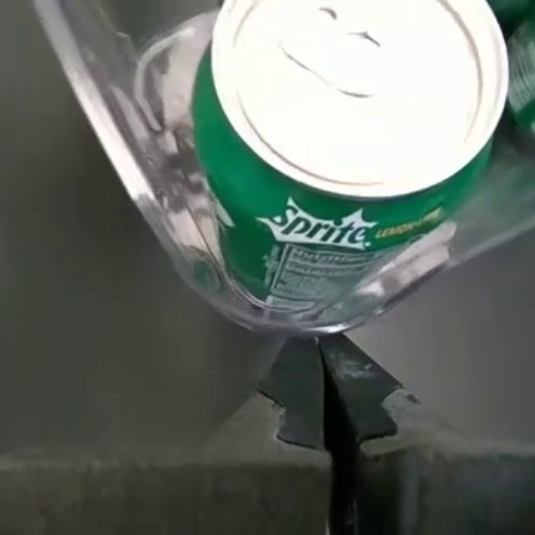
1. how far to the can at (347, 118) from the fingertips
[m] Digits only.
0.05
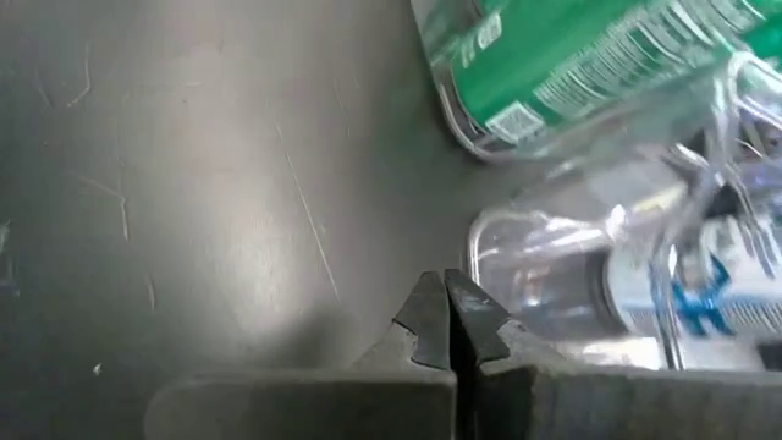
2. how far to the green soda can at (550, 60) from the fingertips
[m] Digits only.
0.11
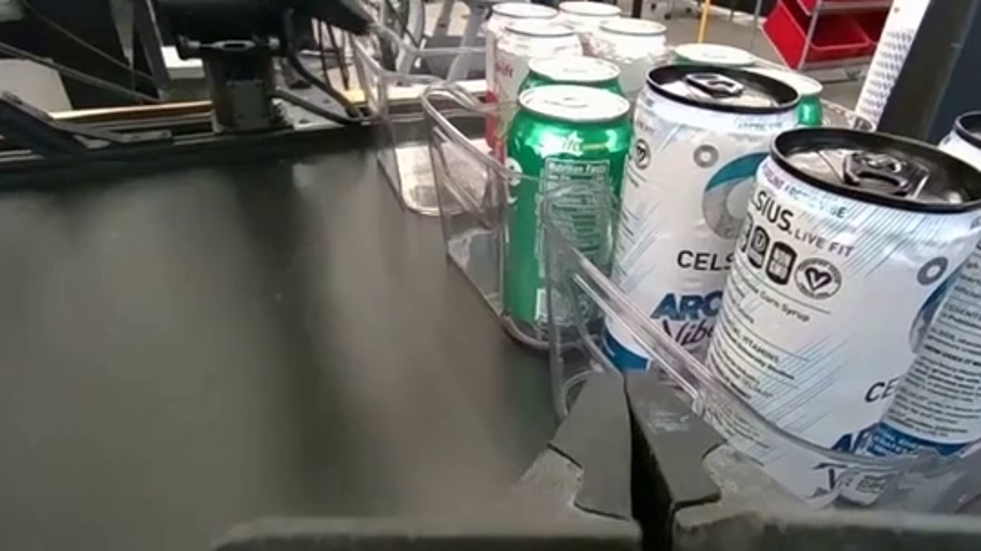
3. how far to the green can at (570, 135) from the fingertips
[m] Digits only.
0.18
